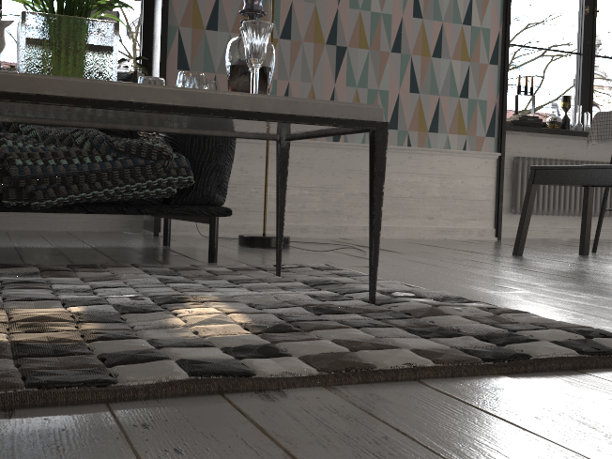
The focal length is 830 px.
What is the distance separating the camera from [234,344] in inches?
57.4

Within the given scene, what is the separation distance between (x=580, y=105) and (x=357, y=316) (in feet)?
15.2

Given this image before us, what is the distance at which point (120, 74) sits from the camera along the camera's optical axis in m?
3.68

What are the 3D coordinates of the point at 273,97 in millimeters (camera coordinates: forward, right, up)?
(1913, -74, 304)

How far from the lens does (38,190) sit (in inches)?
113

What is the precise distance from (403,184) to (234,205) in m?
1.13

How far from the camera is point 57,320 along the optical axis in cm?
165

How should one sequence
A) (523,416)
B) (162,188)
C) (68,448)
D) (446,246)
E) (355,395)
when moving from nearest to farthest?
1. (68,448)
2. (523,416)
3. (355,395)
4. (162,188)
5. (446,246)

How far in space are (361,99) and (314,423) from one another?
14.1 feet

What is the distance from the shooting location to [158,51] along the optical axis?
4757 mm

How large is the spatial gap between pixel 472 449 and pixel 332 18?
4428mm

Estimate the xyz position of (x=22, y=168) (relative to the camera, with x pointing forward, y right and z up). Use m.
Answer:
(2.85, -0.94, 0.21)

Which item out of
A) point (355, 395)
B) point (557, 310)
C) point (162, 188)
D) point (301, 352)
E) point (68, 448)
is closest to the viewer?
point (68, 448)

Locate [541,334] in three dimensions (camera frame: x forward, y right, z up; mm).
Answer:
(1604, 461, -206)

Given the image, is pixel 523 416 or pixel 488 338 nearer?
pixel 523 416

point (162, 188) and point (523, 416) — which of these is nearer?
point (523, 416)

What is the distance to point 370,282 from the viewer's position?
2031 millimetres

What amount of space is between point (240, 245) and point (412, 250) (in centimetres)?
89

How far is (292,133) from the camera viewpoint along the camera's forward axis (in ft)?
8.02

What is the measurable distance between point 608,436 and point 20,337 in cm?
97

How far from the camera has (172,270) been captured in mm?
2715

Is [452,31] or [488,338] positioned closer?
[488,338]

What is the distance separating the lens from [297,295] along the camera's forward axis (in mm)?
2130
